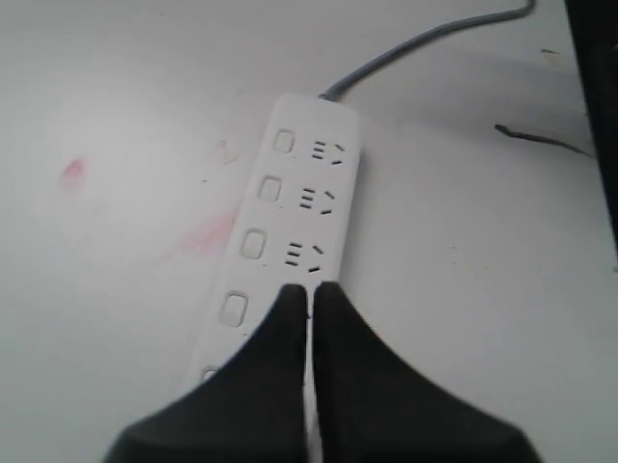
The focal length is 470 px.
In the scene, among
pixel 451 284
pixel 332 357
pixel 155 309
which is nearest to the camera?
pixel 332 357

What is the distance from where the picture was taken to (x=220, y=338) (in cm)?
24.8

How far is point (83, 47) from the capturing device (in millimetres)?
382

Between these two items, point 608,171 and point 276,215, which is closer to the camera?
point 276,215

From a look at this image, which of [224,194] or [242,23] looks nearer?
[224,194]

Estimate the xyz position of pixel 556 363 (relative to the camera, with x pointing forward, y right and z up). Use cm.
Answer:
(31.1, 16.1, -9.9)

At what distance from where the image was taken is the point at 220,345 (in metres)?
0.25

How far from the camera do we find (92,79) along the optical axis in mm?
367

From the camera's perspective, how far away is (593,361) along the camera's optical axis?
316mm

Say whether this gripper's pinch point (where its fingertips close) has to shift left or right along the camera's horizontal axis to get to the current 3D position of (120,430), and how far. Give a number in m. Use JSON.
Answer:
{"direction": "left", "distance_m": 0.099}

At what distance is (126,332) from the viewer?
10.89 inches

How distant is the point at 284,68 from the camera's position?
0.41 metres

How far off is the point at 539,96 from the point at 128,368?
16.07 inches

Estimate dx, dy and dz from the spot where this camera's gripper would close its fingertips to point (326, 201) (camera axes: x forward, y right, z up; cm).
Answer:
(18.7, 1.1, 3.8)

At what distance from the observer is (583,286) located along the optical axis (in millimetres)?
344

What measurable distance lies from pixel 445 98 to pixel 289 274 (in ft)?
0.79

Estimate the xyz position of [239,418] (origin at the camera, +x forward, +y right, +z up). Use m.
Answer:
(0.061, -0.009, -0.027)

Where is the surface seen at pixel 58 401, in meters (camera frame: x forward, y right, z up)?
(0.252, -0.131, -0.101)

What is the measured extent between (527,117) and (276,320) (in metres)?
0.40

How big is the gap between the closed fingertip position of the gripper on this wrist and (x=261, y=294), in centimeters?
14.8

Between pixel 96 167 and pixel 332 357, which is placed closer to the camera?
pixel 332 357

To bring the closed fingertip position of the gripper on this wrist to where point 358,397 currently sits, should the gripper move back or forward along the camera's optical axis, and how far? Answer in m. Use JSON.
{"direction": "back", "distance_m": 0.053}

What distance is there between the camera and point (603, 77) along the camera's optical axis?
46.0cm

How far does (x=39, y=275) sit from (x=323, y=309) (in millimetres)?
244

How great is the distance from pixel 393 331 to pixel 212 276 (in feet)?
0.39

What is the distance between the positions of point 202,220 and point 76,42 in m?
0.19

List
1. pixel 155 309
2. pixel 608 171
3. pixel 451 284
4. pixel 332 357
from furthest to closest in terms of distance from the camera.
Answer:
pixel 608 171, pixel 451 284, pixel 155 309, pixel 332 357
